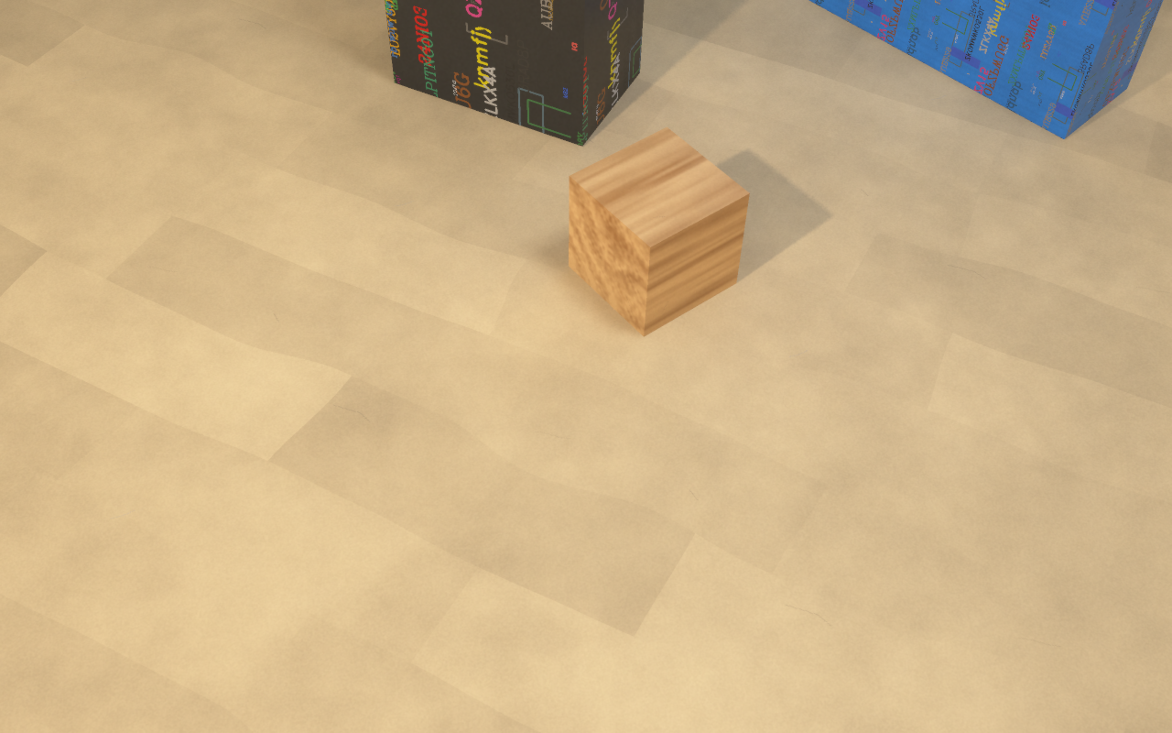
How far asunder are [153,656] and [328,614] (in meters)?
0.06

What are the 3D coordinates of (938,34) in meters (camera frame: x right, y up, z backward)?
(0.171, 0.161, -0.627)

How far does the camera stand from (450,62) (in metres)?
0.60

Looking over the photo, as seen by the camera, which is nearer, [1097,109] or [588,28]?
[588,28]

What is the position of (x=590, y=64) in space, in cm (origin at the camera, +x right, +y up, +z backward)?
(0.2, 13.3, -57.0)

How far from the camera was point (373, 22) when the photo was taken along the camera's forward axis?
0.66m

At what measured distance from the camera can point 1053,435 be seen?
49.3 centimetres

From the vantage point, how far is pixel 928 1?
24.43 inches

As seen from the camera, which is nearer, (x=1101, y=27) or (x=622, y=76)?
(x=1101, y=27)

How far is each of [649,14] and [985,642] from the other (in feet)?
1.23

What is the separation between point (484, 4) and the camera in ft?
1.85

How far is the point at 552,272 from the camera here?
546 mm

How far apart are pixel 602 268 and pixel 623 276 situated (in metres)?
0.01

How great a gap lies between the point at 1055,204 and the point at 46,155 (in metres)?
0.46

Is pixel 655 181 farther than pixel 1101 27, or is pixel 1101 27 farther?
pixel 1101 27

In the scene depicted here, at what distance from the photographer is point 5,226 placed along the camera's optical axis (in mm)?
559

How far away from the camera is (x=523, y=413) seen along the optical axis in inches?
19.53
